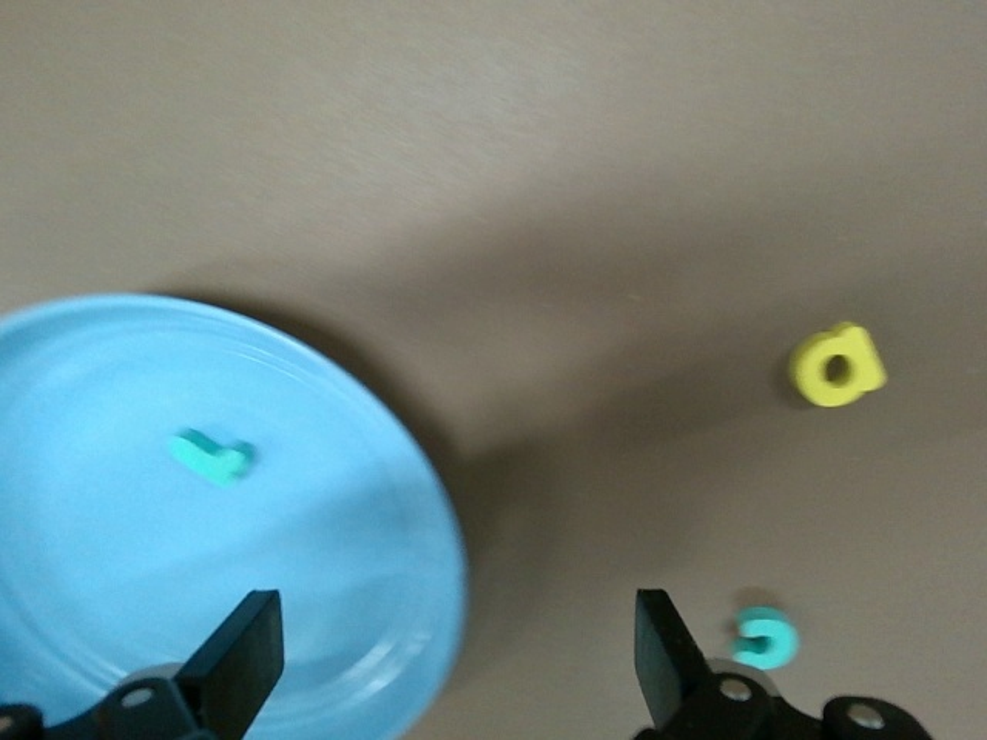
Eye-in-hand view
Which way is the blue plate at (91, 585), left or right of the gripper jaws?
Left.
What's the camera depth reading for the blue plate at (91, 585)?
22.8 centimeters.
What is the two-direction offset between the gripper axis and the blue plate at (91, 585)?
14.6 centimeters left, 2.3 centimeters down.
